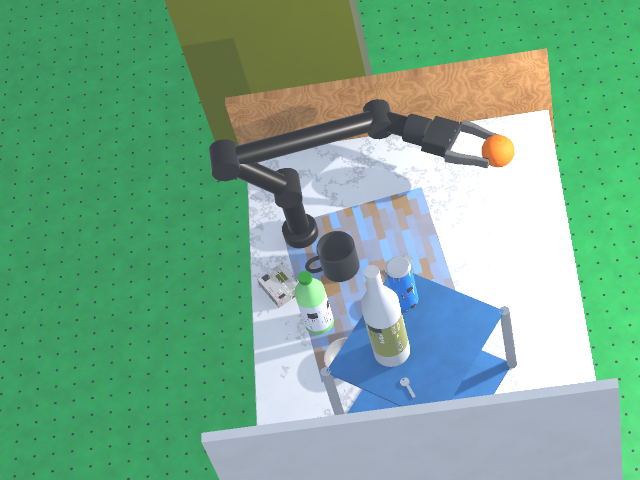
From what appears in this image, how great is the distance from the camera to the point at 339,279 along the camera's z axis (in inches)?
149.57

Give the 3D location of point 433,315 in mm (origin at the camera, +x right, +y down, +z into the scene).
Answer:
(238, 158, 3452)

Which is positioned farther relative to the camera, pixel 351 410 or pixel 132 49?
pixel 132 49

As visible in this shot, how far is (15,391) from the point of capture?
185.36 inches

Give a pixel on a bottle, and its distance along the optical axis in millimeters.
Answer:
[313,304], 3634 millimeters

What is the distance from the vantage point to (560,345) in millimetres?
3615

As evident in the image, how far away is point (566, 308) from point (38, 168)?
2.11m

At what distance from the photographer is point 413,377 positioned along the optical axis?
11.074ft

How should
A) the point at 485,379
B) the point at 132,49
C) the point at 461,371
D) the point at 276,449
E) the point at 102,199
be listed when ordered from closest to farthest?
the point at 276,449 → the point at 461,371 → the point at 485,379 → the point at 102,199 → the point at 132,49

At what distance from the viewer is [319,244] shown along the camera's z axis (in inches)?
149.12

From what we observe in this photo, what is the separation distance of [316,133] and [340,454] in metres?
0.89

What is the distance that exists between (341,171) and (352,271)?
31.0 cm

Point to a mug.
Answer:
(336, 257)

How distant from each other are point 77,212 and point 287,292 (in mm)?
1442

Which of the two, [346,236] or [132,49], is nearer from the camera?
[346,236]

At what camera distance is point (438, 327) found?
3.43 m

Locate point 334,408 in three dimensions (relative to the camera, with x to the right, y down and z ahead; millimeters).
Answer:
(31, 361, 3527)

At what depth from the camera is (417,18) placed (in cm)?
525.8

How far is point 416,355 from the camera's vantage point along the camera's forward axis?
340.4 cm
